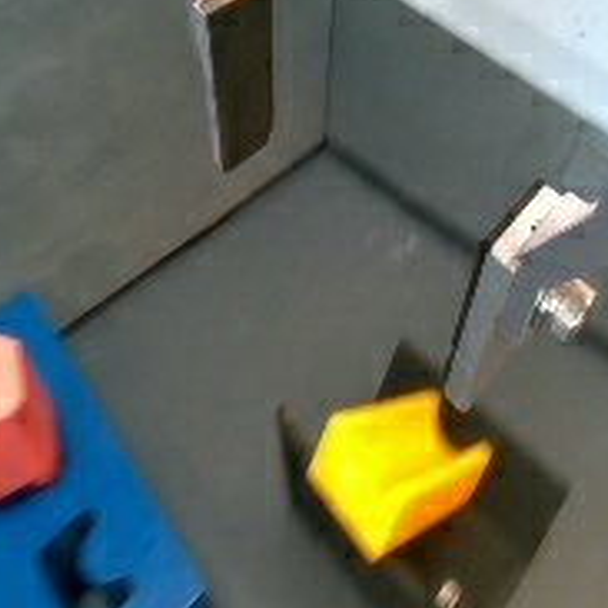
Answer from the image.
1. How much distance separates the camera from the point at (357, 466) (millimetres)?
approximately 241 millimetres
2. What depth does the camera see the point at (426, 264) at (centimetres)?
approximately 43.3 centimetres
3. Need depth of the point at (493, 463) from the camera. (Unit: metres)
approximately 0.299 metres
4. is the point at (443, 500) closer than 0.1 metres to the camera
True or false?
false
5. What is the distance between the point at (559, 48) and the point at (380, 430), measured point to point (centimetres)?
approximately 21.2 centimetres
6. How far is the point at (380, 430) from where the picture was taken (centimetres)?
approximately 26.9 centimetres
